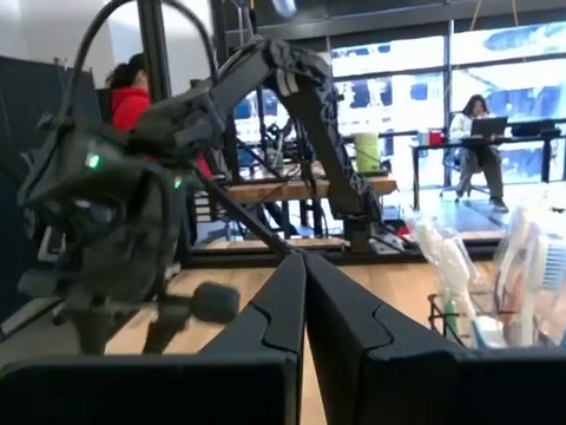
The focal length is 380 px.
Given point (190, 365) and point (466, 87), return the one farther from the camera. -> point (466, 87)
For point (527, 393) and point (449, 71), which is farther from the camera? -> point (449, 71)
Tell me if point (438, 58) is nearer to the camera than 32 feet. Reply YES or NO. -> YES
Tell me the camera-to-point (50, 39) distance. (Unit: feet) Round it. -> 11 feet
